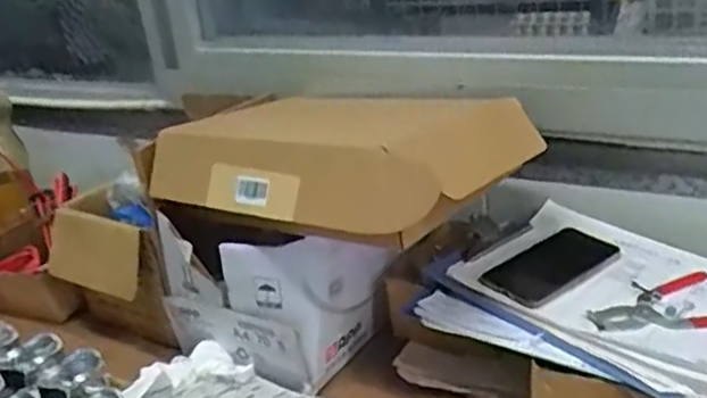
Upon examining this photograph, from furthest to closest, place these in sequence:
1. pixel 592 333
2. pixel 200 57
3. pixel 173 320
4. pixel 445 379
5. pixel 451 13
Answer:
pixel 451 13 → pixel 200 57 → pixel 173 320 → pixel 445 379 → pixel 592 333

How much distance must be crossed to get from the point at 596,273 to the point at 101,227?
65.4 cm

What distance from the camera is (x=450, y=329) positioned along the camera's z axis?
0.782 m

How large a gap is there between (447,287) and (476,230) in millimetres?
124

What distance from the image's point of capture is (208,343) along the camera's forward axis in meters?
0.949

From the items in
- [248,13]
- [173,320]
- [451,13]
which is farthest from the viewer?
[451,13]

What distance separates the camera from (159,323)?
40.90 inches

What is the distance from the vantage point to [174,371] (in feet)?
3.056

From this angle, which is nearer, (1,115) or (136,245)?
(136,245)

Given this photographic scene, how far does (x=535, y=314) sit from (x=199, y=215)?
1.300 ft

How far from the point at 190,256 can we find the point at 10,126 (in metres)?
0.851

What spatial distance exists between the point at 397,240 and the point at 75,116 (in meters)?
0.939

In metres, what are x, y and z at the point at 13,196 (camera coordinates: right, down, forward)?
(-0.755, -0.006, 1.633)

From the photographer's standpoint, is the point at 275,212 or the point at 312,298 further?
the point at 312,298

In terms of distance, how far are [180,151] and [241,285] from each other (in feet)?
0.588

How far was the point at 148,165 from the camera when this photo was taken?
0.935 m

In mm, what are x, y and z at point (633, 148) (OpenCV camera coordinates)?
(330, -60, 867)

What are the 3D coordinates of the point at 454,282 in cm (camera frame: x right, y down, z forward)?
(11.5, 9.5, 84.0)

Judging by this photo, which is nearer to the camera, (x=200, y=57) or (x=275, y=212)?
(x=275, y=212)

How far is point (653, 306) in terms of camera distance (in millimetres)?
774

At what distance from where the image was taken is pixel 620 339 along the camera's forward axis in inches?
29.03

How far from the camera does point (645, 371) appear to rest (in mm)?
692

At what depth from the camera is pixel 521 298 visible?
80.5 centimetres
